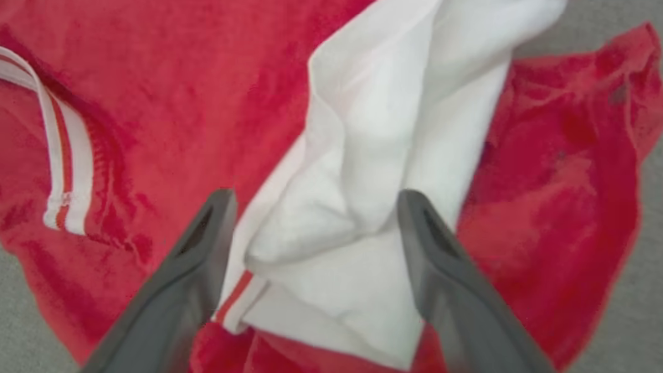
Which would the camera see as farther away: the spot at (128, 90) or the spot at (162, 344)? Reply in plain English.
When the spot at (128, 90) and the spot at (162, 344) are compared by camera distance, the farther is the spot at (128, 90).
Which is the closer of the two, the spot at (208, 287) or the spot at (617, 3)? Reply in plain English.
Between the spot at (208, 287) and the spot at (617, 3), the lens is nearest to the spot at (208, 287).
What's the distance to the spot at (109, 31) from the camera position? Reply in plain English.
The camera sees the spot at (109, 31) at a depth of 17.3 centimetres.
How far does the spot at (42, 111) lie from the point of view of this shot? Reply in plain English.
The z-distance from the camera to the spot at (42, 111) is 18.1 centimetres.
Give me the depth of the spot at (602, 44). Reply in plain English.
Relative to the camera, the spot at (602, 44) sits at a depth of 16.7 centimetres.
